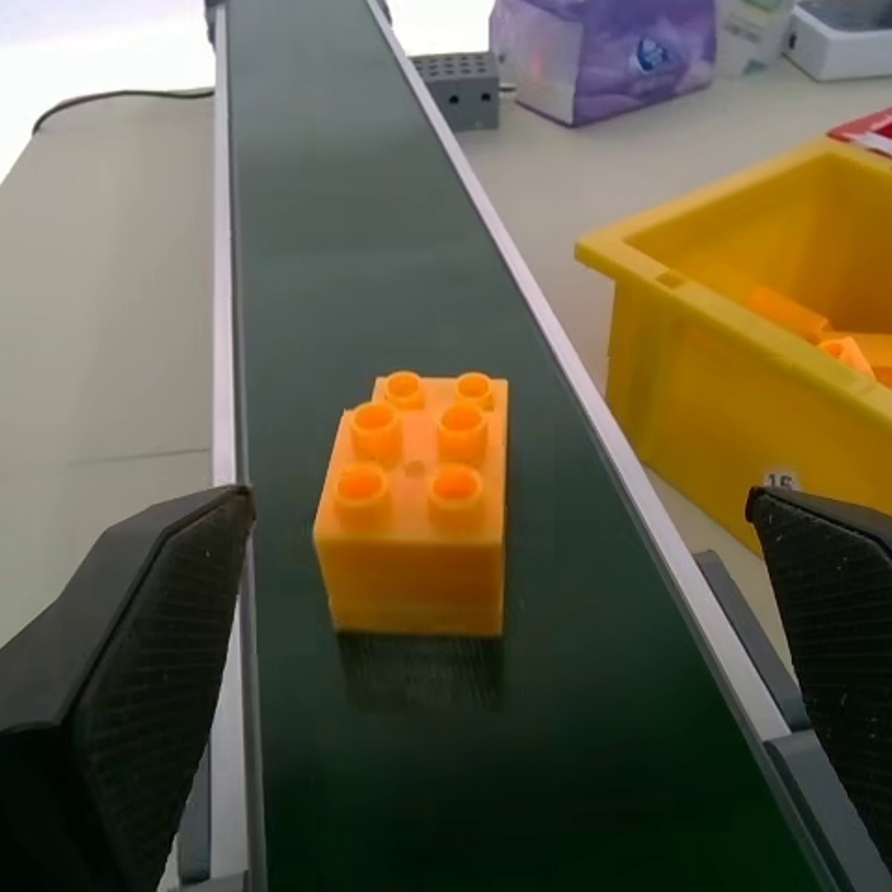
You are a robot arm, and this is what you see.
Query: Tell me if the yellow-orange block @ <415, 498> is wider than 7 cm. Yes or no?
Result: no
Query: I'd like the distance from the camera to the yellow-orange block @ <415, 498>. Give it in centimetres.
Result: about 12.2 cm
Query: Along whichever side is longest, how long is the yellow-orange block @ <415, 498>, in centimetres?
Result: about 4.8 cm
